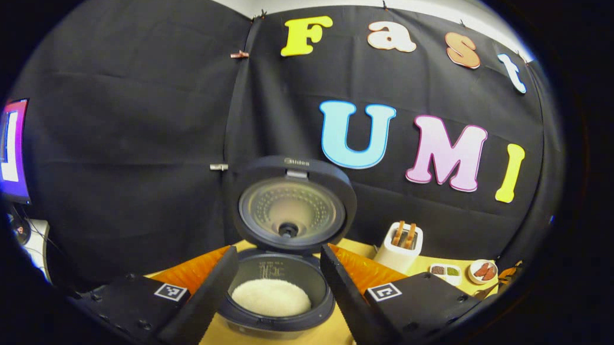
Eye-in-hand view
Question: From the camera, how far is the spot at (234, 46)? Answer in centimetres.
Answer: 84.4 cm.

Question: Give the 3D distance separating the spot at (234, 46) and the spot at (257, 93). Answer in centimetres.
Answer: 42.7 cm.

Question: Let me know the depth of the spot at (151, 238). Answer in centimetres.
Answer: 60.8 cm.

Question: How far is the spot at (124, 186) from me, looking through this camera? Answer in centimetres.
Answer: 48.6 cm.

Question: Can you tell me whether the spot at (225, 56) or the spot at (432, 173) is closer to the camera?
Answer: The spot at (432, 173).

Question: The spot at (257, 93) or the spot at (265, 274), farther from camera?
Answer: The spot at (257, 93).

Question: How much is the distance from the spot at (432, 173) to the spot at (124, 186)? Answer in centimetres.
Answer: 125.5 cm.

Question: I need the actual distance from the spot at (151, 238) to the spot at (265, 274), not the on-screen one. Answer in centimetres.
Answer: 66.4 cm.

